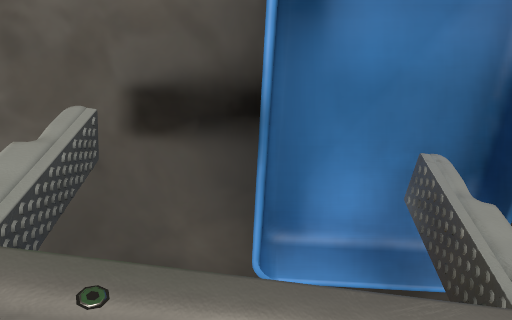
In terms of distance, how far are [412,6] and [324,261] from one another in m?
0.10

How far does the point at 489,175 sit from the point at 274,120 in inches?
3.27

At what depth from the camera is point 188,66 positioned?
6.59 inches

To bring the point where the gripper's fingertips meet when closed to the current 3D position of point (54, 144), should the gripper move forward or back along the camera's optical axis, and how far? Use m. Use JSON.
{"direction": "back", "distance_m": 0.032}

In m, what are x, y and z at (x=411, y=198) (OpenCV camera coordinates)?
(0.054, 0.013, 0.163)

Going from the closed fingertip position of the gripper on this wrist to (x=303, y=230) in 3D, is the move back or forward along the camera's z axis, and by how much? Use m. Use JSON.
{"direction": "forward", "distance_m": 0.033}

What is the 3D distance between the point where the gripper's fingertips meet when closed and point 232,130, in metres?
0.02

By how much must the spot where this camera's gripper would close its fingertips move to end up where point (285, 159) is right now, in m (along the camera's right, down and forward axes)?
(0.011, 0.001, 0.017)

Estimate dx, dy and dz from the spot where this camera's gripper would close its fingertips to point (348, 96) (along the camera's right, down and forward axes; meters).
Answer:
(0.033, -0.021, 0.004)

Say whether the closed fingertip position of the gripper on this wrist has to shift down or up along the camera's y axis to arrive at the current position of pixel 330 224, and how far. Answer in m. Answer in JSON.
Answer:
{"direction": "down", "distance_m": 0.028}

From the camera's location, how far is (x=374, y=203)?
0.19 metres

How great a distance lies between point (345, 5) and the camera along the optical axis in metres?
0.15

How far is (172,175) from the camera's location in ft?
0.62

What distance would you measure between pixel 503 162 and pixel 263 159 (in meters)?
0.09

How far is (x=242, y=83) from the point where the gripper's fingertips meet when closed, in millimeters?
28

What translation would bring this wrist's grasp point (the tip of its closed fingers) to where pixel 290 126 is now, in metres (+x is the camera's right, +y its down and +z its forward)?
(0.013, -0.011, 0.010)

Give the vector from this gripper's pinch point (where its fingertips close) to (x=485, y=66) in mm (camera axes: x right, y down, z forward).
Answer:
(79, -31, -2)

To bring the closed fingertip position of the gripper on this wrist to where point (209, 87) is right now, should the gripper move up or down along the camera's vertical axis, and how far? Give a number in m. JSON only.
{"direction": "up", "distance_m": 0.025}

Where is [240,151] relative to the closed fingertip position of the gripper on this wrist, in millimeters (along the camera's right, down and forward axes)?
(-6, -2, 19)

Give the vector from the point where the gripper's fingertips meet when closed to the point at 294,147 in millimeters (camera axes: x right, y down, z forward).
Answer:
(14, -3, 14)
